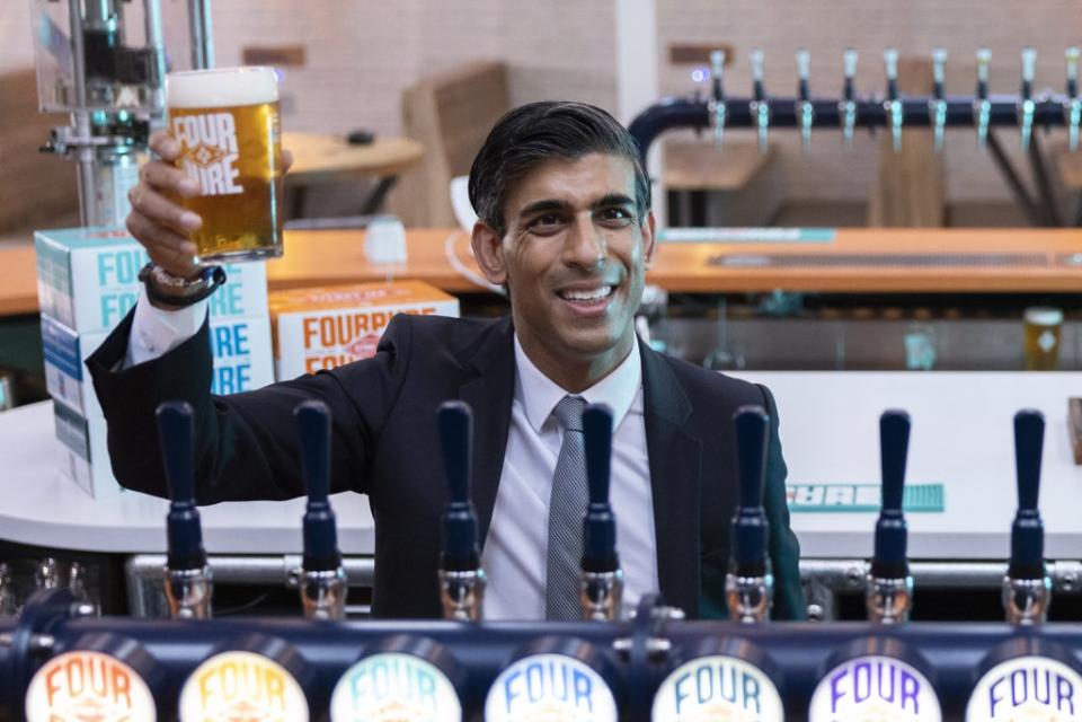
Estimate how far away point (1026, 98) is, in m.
5.656
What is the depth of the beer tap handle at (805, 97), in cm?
580.1
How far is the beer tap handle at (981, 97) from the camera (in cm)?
570.6
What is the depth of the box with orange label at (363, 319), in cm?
420.0
